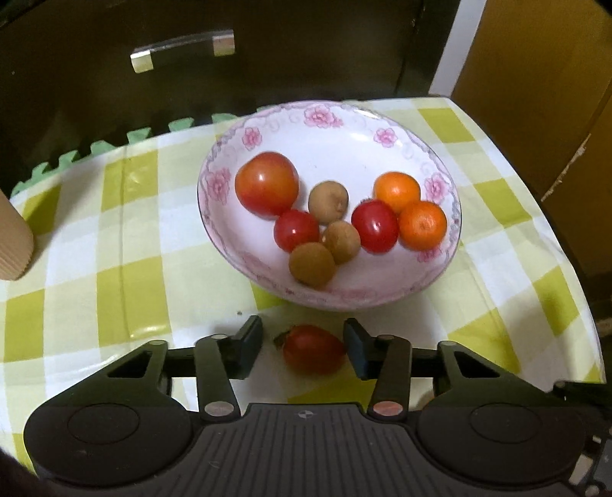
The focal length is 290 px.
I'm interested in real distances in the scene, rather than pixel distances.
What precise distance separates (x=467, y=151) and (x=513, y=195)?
71 millimetres

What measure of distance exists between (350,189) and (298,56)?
5.73 inches

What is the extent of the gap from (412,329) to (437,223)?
0.228 feet

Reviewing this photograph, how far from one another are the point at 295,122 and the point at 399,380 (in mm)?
216

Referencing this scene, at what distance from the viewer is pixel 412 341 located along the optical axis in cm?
17.0

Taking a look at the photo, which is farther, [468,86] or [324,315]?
[468,86]

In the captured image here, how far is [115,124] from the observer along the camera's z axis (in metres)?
0.22

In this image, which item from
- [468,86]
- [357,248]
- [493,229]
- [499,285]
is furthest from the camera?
[468,86]

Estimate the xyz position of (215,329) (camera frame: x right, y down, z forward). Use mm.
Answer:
(-54, 43, 163)

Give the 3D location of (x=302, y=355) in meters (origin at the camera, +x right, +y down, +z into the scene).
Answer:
(-0.001, 0.051, 0.143)

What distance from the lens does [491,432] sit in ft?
0.14

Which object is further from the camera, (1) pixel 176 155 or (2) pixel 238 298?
(1) pixel 176 155

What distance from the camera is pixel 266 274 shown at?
0.510 ft

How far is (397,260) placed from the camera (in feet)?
0.60

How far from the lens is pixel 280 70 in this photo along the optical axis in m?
0.23

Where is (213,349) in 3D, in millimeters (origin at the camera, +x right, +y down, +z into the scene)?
(-32, 32, 94)

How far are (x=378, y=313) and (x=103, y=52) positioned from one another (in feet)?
1.02

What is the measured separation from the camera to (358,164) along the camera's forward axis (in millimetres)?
227

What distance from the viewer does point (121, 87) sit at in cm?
19.2

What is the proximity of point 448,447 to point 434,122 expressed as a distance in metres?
0.32

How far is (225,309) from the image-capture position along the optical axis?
170mm

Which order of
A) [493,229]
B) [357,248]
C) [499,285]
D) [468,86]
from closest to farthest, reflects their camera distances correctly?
[357,248]
[499,285]
[493,229]
[468,86]

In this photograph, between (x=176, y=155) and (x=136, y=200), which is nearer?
(x=136, y=200)
